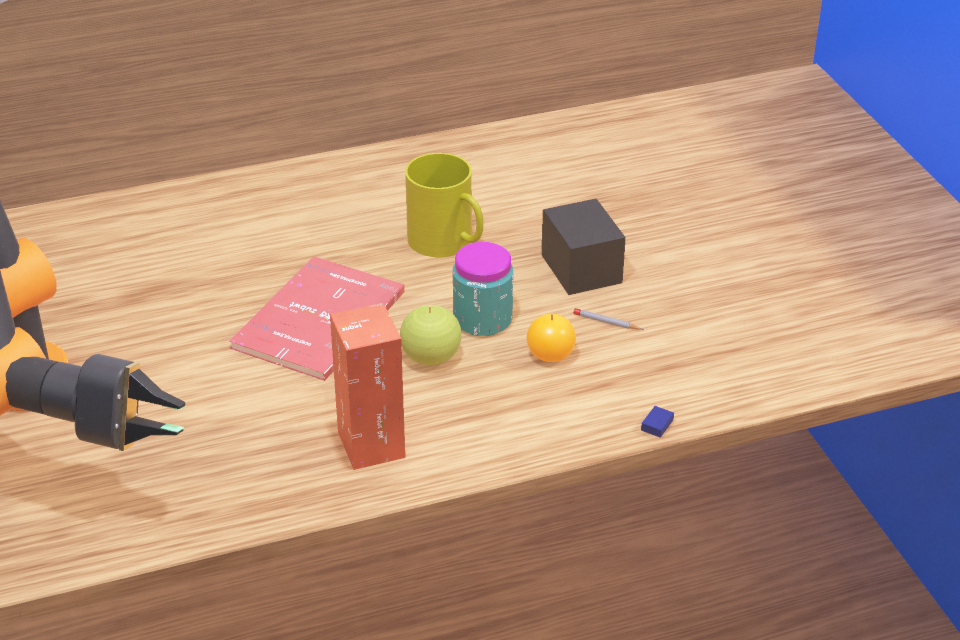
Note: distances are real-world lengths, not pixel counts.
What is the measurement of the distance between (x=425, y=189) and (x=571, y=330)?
0.975 feet

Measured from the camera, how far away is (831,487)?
287.3 cm

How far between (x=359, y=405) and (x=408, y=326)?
20.2cm

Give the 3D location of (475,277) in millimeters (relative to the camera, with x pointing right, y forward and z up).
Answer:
(-6, 2059, 53)

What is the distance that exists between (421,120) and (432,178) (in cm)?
158.2

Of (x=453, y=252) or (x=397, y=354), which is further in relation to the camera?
(x=453, y=252)

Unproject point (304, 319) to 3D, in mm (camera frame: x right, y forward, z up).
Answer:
(-228, 2126, 1)

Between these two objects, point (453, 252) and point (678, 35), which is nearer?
point (453, 252)

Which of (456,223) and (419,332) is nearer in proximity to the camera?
(419,332)

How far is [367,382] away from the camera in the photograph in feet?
6.06

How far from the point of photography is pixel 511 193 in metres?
2.38

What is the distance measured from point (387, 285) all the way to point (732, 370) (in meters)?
0.47

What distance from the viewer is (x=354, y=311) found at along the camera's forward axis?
1863 mm

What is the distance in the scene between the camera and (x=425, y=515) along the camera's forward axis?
1889 millimetres

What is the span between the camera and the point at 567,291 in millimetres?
2187

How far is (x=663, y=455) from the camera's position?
77.33 inches

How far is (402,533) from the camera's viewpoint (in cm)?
278.3
